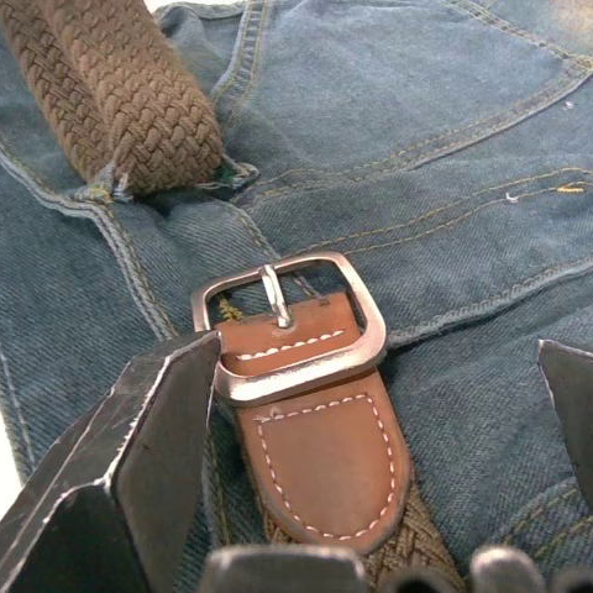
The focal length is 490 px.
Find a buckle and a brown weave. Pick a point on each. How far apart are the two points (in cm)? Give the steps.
Buckle: pixel (245, 389), depth ≈ 10.2 cm
Brown weave: pixel (121, 104), depth ≈ 13.4 cm
Difference across the image ≈ 8.5 cm
Depth difference = 13.4 - 10.2 = 3.2 cm
Distance = sqrt(difference across the image^2 + depth difference^2) = sqrt(8.5^2 + 3.2^2) = 9.1 cm
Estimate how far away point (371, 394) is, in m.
0.106
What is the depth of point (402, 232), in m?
0.152
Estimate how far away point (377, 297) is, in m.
0.131
